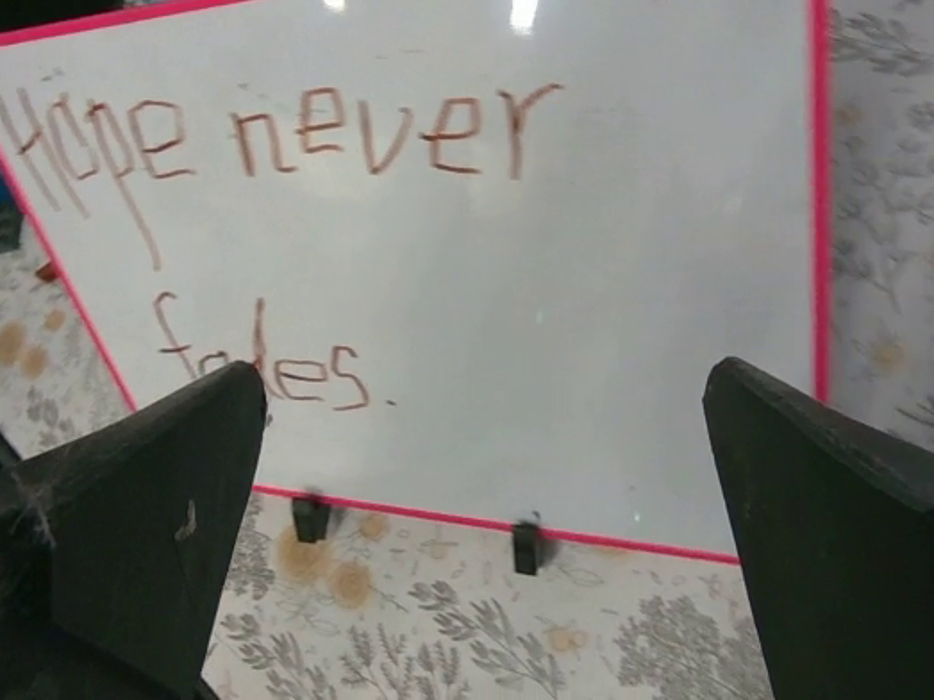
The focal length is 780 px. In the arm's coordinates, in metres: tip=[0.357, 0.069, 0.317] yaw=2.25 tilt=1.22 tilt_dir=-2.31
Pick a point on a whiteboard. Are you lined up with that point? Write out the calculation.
Whiteboard: pixel (431, 177)
Where the gripper would land, going straight down: (680, 465)
Error right in the image ≈ -0.078 m
Error up in the image ≈ 0.113 m
Image right, in the arm's axes = (cos(yaw), sin(yaw)) = (cos(2.25), sin(2.25)) = (-0.628, 0.778)
Image up, in the arm's axes = (-sin(yaw), cos(yaw)) = (-0.778, -0.628)
Move = error right × image right + error up × image up = -0.078 × (-0.628, 0.778) + 0.113 × (-0.778, -0.628) = (-0.039, -0.132) m
Target = tip + move = (0.357, 0.069) + (-0.039, -0.132) = (0.318, -0.063) m
Distance to move = √((-0.039)² + (-0.132)²) = 0.138 m
Lined up (within 0.02 m)? 0.138 ≥ 0.02, so no
